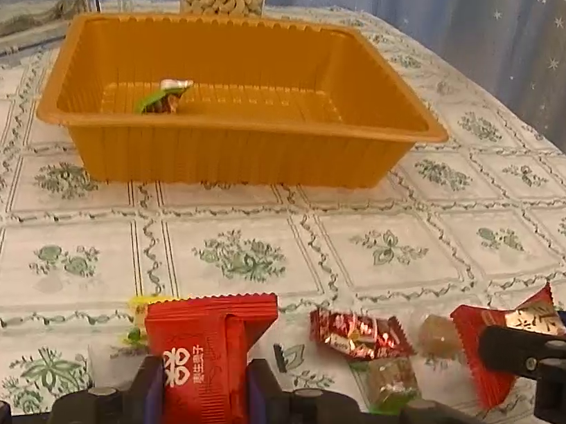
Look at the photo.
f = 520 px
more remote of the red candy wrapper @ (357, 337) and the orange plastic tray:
The orange plastic tray.
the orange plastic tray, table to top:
6.0 centimetres.
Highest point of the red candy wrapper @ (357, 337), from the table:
1.8 centimetres.
